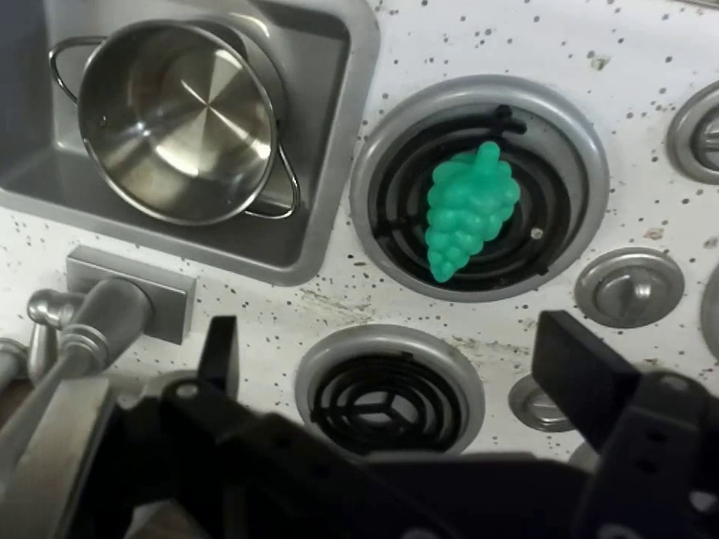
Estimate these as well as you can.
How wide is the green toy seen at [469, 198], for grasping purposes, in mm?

Close to 57 millimeters.

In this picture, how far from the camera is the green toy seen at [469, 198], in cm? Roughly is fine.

I'd say 26 centimeters.

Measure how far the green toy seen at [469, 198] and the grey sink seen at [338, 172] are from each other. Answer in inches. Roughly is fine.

About 3 inches.

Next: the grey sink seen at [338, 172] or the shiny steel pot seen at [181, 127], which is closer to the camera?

That would be the grey sink.

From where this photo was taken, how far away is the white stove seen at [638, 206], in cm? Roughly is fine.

Roughly 29 centimeters.

